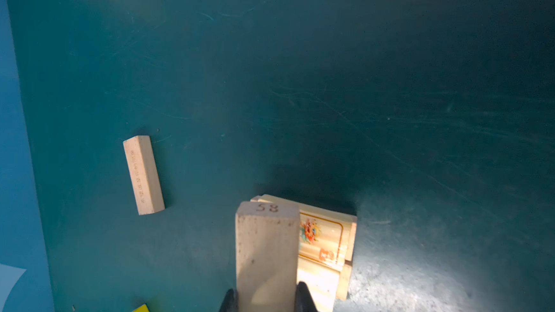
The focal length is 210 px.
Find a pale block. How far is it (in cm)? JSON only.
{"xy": [266, 222], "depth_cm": 8.1}
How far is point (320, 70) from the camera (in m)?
0.145
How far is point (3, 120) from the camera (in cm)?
34.0
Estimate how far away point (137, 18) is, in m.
0.216
